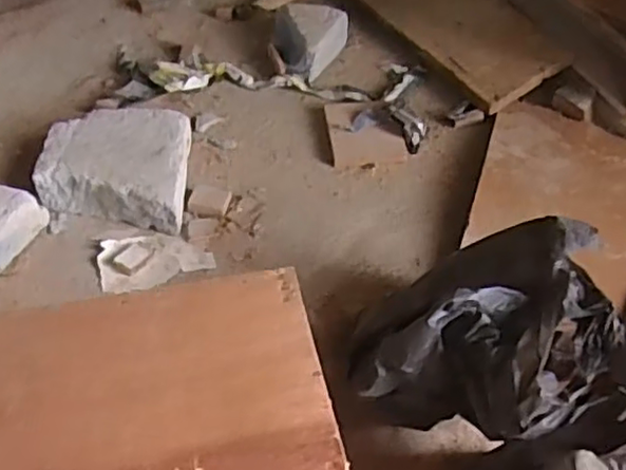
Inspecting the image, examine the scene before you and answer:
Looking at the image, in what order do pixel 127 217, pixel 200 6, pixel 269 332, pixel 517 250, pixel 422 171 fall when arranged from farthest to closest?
pixel 200 6 > pixel 422 171 > pixel 127 217 > pixel 517 250 > pixel 269 332

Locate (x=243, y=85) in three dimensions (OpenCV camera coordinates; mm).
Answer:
(-117, -252, 1164)

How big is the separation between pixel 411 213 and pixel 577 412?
0.45 meters

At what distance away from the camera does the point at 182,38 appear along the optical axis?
123.7 centimetres

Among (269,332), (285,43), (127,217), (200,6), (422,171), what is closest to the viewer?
(269,332)

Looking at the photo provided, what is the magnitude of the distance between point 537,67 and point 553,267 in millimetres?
554

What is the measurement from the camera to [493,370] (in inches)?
24.55

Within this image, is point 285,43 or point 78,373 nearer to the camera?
point 78,373

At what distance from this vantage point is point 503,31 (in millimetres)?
1197

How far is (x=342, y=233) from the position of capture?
38.54 inches

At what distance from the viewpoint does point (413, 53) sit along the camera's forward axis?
122.8 cm

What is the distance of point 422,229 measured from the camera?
99.1 centimetres

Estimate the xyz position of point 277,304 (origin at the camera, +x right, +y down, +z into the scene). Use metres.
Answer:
(-0.033, 0.064, 0.636)

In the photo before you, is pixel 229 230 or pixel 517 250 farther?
pixel 229 230

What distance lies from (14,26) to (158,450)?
3.120 ft

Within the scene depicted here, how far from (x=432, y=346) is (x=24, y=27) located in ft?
3.19

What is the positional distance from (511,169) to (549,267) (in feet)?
1.21

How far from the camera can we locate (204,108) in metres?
1.12

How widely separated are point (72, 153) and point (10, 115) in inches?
8.33

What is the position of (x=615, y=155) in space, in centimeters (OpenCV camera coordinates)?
(46.6, -12.2, 106.7)

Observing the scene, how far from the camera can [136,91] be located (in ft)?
3.69

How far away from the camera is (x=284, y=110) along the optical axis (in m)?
1.13

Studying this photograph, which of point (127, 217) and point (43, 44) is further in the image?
point (43, 44)
